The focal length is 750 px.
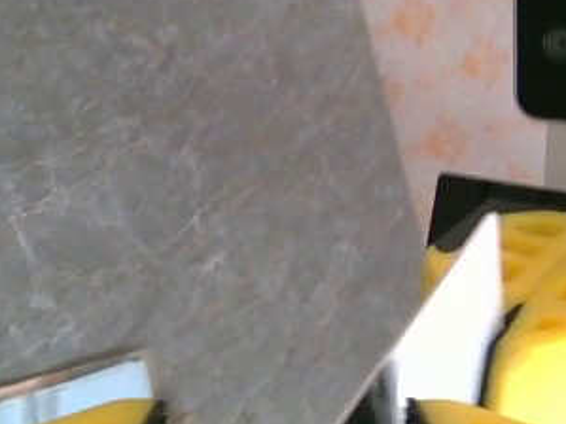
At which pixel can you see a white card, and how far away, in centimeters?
[445, 328], 11.2 centimeters

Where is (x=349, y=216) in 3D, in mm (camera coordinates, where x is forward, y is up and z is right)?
(662, -3, 59)

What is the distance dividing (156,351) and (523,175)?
48.6 cm

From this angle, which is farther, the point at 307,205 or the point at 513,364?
the point at 307,205

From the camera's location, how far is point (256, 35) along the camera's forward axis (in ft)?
1.936

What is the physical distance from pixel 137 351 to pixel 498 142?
49.7 centimetres

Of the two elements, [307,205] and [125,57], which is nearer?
[125,57]

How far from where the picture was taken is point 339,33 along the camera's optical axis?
726 mm

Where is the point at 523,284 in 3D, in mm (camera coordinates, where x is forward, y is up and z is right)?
(141, -13, 45)

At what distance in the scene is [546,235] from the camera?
0.165 m

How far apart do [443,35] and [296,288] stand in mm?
377

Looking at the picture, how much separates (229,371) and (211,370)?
1.8 cm

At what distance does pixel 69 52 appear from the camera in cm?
41.6

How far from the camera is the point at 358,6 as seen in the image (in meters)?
0.777

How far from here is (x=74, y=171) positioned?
15.84 inches

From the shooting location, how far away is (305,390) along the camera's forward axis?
0.548 metres

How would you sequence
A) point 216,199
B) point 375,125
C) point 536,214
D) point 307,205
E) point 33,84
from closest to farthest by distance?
point 536,214 < point 33,84 < point 216,199 < point 307,205 < point 375,125

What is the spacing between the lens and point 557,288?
139 millimetres
